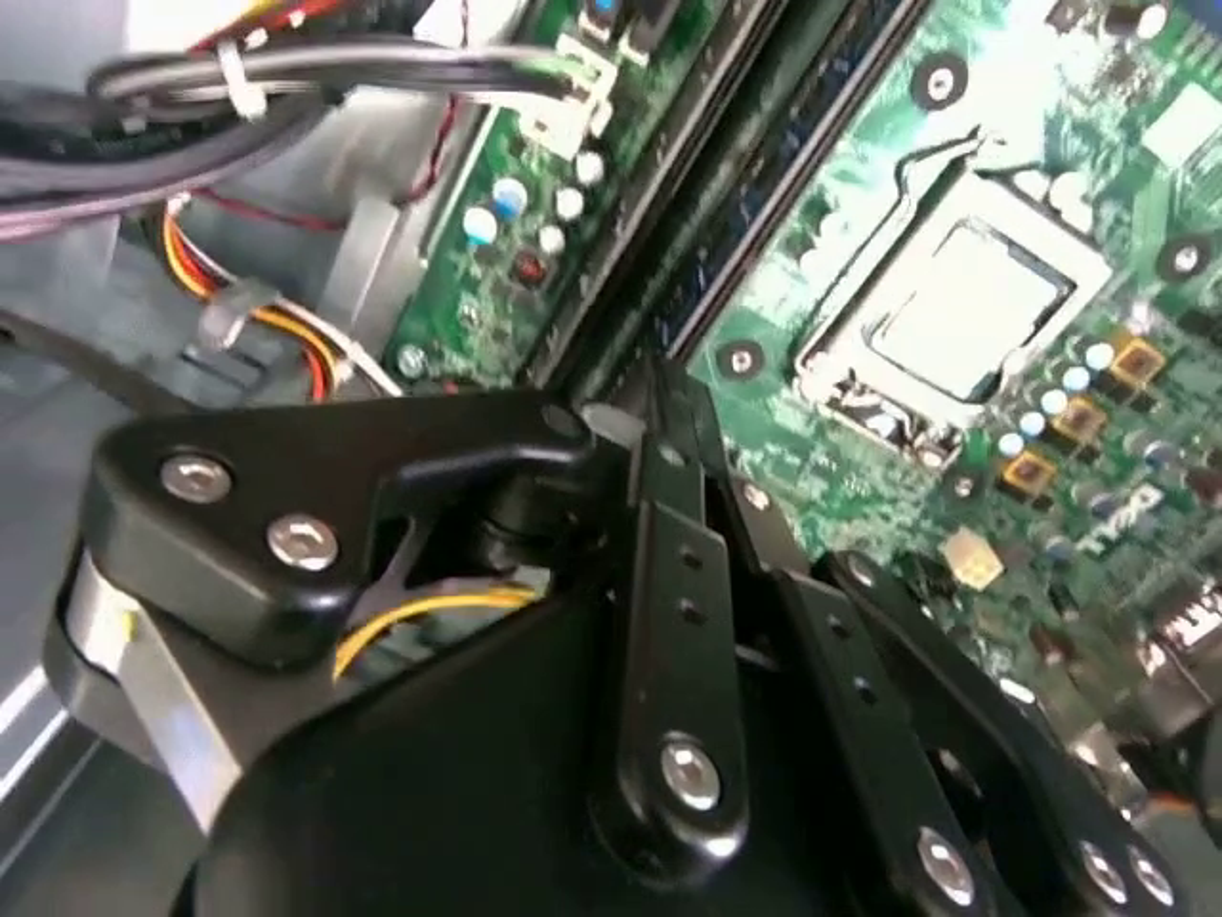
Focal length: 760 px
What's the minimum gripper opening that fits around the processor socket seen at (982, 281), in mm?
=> About 56 millimeters across.
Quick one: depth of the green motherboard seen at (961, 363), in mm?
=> Around 187 millimeters.
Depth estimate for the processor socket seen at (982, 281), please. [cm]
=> It's about 17.7 centimeters away.
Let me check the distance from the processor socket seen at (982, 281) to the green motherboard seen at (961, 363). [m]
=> It comes to 0.021 meters.
